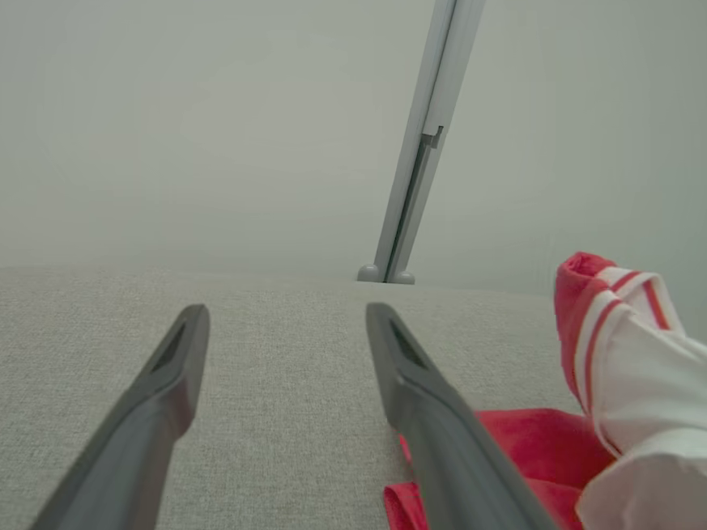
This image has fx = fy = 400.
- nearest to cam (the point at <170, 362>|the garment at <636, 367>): point at <170, 362>
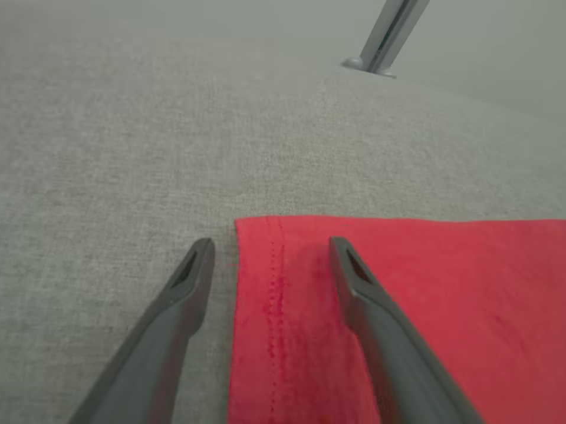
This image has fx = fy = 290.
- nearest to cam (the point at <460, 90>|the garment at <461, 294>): garment at <461, 294>
